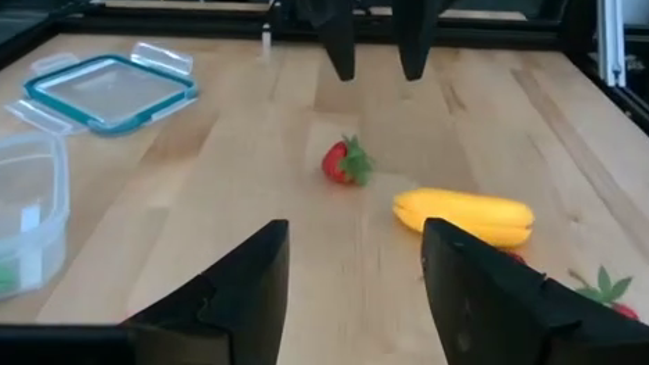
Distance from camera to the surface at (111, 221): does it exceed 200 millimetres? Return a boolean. true
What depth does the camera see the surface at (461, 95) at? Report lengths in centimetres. about 50.5 centimetres
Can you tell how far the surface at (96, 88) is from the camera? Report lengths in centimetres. about 47.5 centimetres
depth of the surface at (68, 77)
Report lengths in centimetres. about 49.1 centimetres
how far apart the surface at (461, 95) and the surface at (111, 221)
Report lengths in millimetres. about 380 millimetres
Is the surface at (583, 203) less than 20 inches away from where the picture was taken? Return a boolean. true
